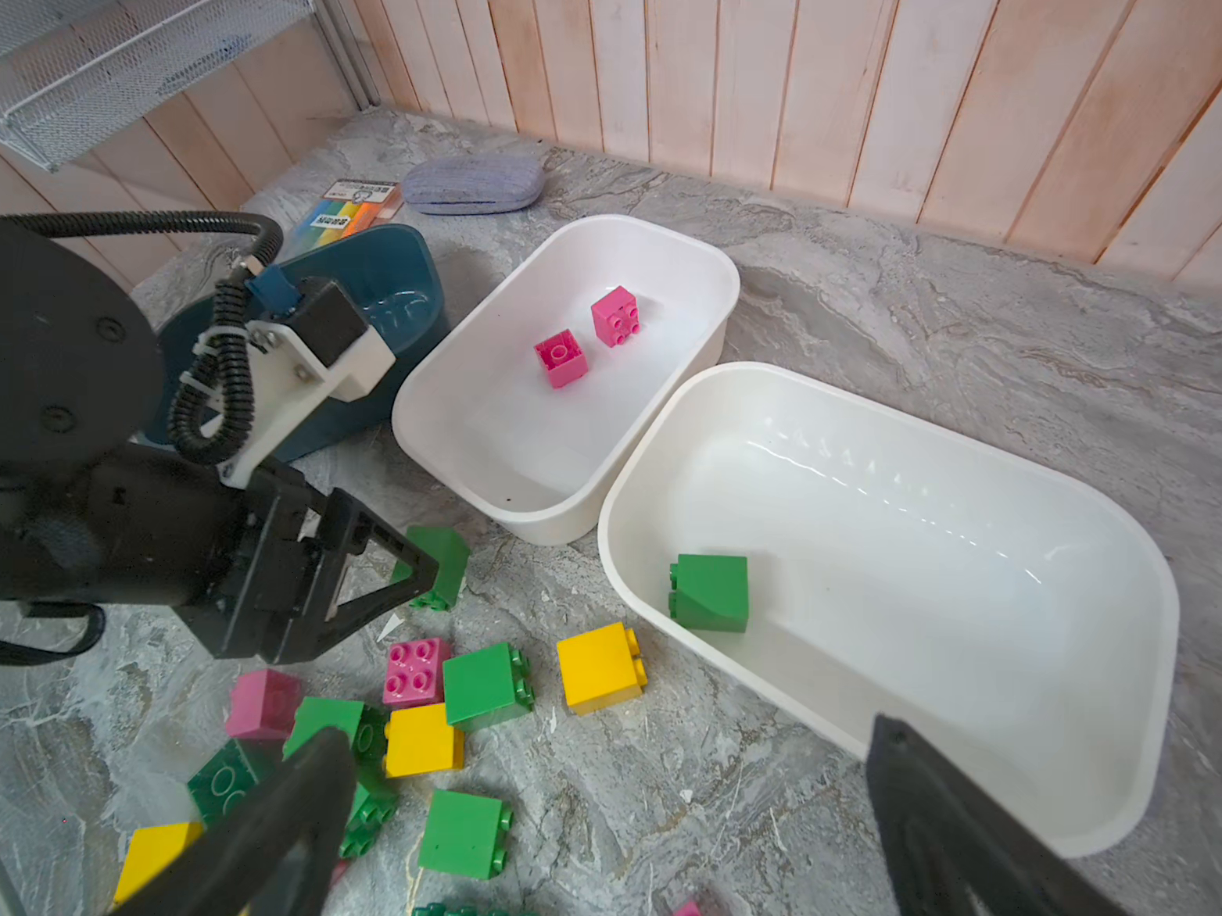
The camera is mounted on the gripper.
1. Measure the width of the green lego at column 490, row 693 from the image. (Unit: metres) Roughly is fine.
0.05 metres.
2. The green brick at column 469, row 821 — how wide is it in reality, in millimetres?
41 millimetres.
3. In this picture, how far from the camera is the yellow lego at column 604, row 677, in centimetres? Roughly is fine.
28 centimetres.
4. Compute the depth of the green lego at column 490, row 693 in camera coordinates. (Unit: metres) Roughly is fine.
0.28 metres.
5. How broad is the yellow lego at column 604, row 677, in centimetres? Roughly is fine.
4 centimetres.
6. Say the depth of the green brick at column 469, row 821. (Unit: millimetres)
268 millimetres.
